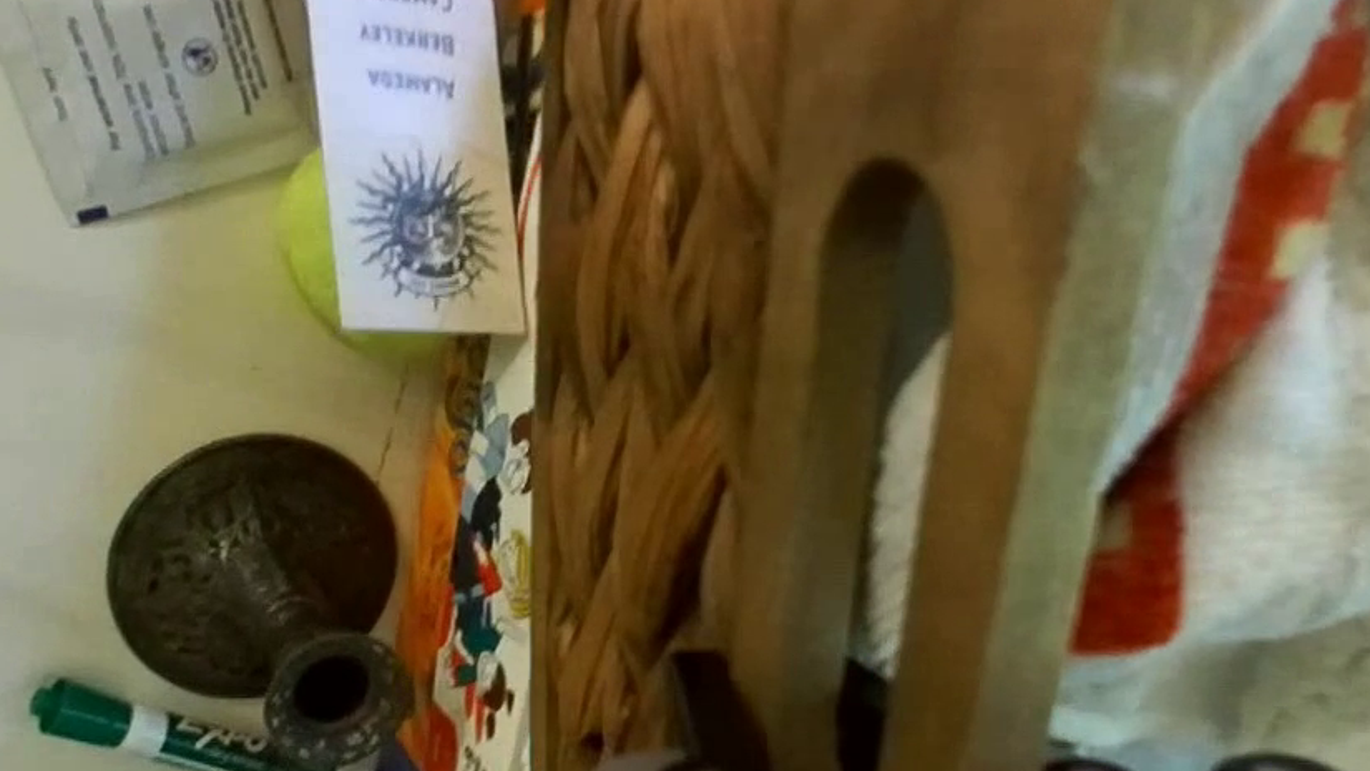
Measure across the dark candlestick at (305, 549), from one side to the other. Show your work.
True span ≈ 9.1 cm
Opposite edges: (213, 697), (358, 466)
Span in the image = sqrt((358 - 213)^2 + (697 - 466)^2) = 273 px
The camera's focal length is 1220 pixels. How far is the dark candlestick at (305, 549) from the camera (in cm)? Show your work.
Distance = focal length * true span / span in the image = 1220 * 9.1 / 273 = 40.7 cm
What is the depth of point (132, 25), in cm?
31.5
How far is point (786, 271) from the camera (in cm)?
12.6
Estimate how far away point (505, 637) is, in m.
0.338
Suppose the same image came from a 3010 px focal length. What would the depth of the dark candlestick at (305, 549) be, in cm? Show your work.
Distance = focal length * true span / span in the image = 3010 * 9.1 / 273 = 100.3 cm
